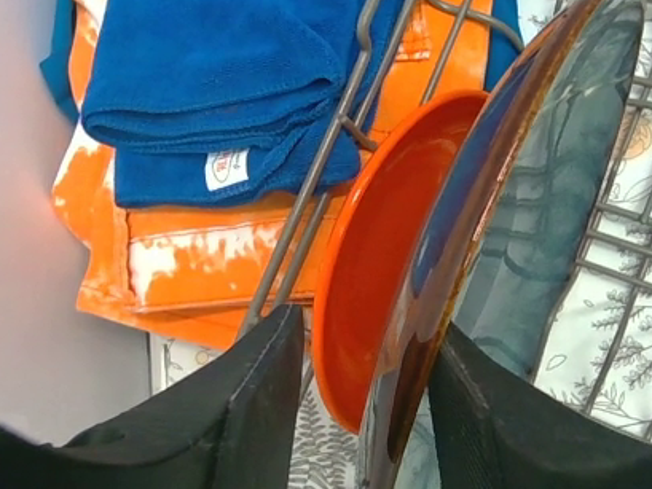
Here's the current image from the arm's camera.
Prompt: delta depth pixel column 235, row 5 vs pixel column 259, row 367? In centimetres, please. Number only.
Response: 20.8

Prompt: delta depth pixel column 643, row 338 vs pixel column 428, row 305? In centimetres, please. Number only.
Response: 17.1

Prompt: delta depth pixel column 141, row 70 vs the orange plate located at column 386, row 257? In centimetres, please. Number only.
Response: 9.1

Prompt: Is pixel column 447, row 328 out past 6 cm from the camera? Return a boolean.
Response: true

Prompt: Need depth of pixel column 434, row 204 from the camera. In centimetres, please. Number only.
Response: 13.4

